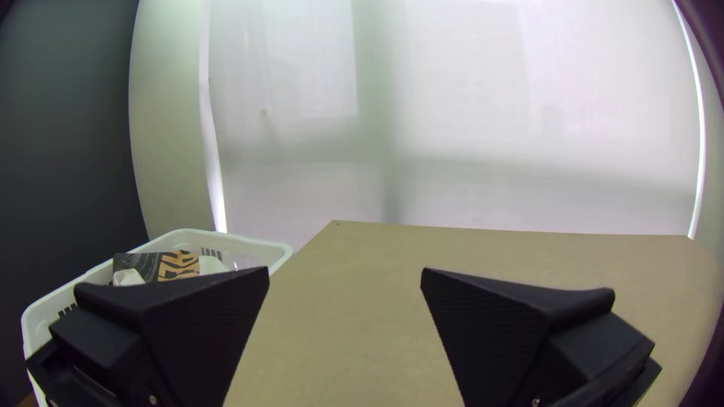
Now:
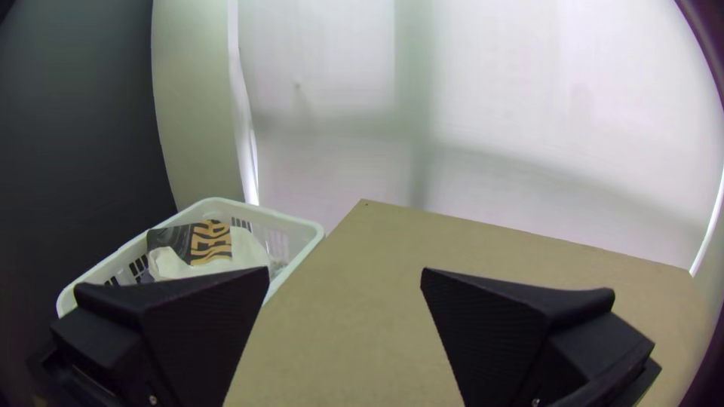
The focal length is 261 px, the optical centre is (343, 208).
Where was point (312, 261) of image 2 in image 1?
[280, 277]
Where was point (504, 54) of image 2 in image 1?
[463, 60]
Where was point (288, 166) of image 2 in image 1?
[258, 195]
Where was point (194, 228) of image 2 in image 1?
[162, 257]
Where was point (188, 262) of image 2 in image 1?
hidden
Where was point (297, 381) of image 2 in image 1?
[261, 400]
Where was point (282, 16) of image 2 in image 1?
[250, 45]
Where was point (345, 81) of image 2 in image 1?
[310, 104]
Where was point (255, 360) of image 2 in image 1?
hidden
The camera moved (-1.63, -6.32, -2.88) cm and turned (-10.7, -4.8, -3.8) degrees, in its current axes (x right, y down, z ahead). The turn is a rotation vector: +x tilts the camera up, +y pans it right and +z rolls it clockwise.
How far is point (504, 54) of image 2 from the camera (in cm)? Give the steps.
Same point in image 1: (463, 60)
Lens distortion: too large to triangulate
Depth ≈ 41.3 cm
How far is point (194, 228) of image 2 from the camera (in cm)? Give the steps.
Same point in image 1: (162, 257)
Lens distortion: too large to triangulate
Depth ≈ 57.7 cm
